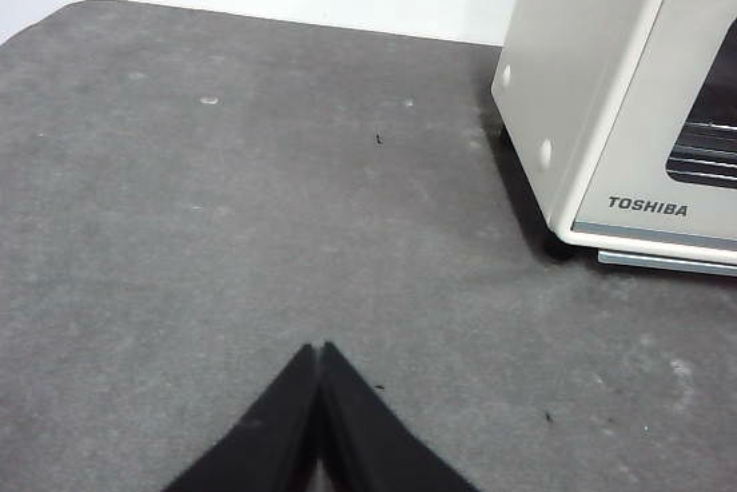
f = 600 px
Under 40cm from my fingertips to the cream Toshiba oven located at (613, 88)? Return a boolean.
true

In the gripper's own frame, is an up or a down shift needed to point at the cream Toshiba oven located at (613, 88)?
up

